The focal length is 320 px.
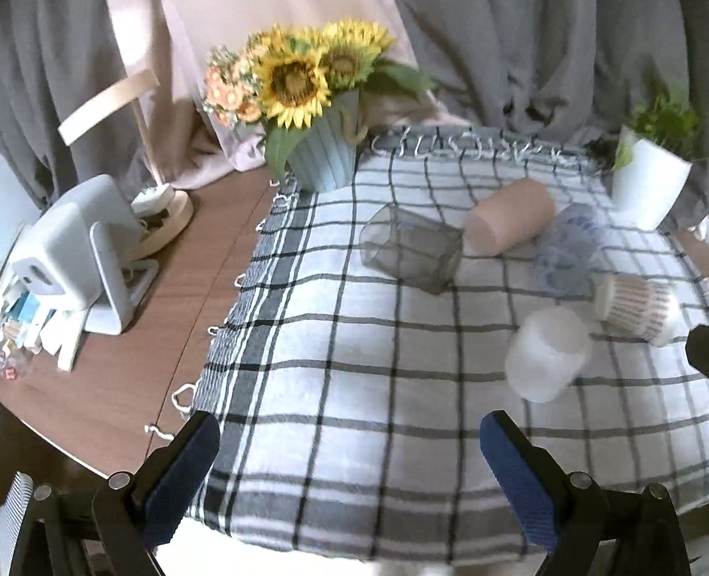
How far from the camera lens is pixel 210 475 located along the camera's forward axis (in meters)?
0.221

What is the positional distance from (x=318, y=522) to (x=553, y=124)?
0.673 meters

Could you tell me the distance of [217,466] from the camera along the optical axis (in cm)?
22.7

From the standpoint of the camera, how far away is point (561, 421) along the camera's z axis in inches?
8.49

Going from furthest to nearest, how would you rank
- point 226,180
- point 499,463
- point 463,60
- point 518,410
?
1. point 226,180
2. point 463,60
3. point 518,410
4. point 499,463

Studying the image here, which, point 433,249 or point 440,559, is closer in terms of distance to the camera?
point 440,559

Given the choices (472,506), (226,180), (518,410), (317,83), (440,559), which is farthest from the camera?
(226,180)

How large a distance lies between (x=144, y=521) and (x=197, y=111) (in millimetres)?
729

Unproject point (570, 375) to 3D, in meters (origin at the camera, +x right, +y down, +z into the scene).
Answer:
(0.170, 0.064, 0.204)

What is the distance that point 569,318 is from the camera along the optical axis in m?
0.215

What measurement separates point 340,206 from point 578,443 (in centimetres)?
41.5

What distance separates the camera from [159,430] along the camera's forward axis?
0.258 meters

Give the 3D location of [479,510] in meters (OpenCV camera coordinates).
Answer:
(0.094, 0.161, 0.182)

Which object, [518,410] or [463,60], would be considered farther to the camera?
[463,60]

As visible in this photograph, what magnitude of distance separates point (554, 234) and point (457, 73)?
38.6cm

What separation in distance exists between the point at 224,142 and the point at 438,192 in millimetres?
435

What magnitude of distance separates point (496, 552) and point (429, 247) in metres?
0.271

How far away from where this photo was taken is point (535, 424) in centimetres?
22.0

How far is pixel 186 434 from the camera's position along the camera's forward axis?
0.265 feet

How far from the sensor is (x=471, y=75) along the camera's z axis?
44.3 centimetres

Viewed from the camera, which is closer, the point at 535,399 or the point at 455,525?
the point at 455,525

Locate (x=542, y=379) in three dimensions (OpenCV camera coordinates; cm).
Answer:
(14.8, 6.8, 21.3)

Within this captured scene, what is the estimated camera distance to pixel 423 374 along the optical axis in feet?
0.879
